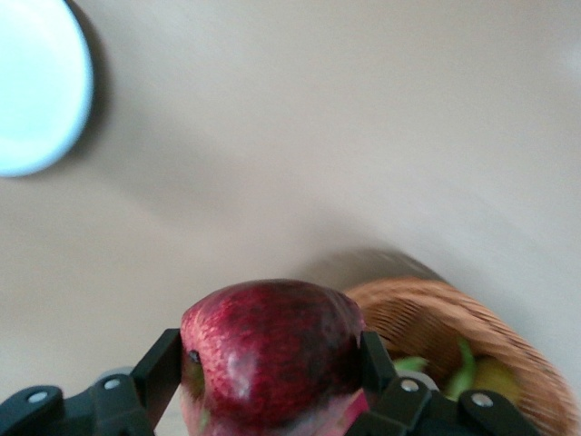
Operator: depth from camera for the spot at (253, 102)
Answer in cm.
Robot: 34.9 cm
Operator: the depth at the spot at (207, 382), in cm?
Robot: 12.7 cm
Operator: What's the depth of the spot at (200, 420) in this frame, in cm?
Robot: 12.7 cm
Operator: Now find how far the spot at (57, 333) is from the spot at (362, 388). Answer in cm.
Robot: 40.4 cm
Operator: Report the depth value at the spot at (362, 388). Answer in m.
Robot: 0.145 m
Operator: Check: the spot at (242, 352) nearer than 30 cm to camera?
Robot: yes
